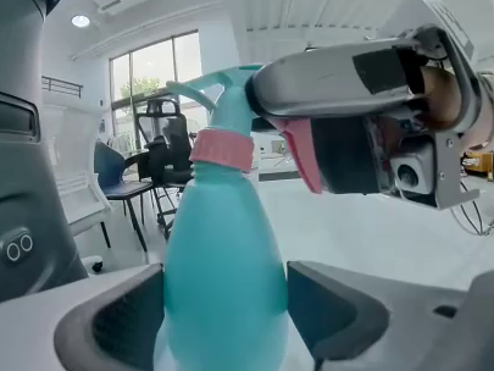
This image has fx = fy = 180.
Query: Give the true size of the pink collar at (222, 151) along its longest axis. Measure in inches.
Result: 1.3 inches
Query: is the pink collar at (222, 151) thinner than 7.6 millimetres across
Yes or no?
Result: no
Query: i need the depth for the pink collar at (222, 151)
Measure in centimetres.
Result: 9.4 centimetres
